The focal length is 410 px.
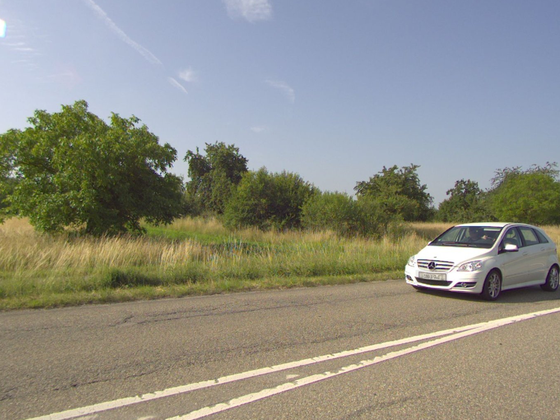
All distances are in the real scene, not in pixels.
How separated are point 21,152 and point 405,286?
737 inches

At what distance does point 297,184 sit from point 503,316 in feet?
102

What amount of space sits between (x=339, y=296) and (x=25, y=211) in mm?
16386

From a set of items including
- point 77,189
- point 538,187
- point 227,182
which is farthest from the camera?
point 538,187

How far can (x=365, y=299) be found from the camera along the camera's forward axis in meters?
7.84

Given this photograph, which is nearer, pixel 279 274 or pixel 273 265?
pixel 279 274

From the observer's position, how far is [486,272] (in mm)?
9053

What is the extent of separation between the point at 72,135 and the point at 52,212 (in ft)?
11.5

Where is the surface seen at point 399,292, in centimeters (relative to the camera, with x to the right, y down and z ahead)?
(249, 168, 883)

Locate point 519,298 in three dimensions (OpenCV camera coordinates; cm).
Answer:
(485, 174, 881)

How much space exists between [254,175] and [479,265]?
28.1m

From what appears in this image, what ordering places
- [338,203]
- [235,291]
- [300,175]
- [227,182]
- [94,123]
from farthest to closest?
[227,182]
[300,175]
[338,203]
[94,123]
[235,291]

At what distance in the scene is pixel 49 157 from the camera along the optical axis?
2094 centimetres

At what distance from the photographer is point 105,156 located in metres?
21.7

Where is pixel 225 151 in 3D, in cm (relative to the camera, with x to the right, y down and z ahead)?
(-671, -687, 4928)

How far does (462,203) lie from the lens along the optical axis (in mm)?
80498

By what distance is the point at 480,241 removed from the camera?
9.86 metres

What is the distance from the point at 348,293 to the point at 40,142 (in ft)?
62.0

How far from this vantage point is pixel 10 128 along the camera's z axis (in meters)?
21.4

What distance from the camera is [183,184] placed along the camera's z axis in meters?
48.8

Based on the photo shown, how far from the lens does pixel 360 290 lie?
29.3 ft

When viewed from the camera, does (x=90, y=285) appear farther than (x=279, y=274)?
No
